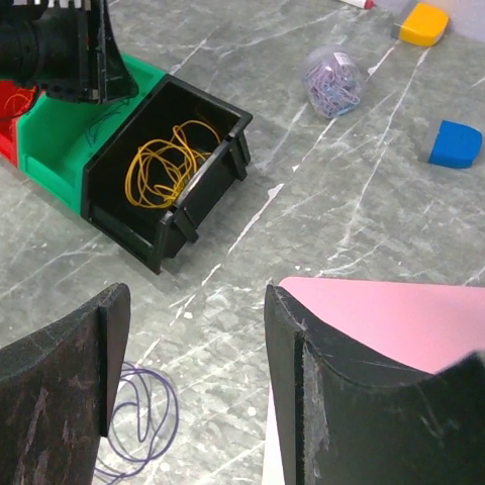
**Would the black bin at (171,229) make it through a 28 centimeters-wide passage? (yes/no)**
Yes

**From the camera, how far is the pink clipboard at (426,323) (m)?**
0.395 meters

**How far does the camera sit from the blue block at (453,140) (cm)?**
43.7 centimeters

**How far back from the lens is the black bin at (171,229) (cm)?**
43.1 centimeters

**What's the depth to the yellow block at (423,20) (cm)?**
50.1 centimeters

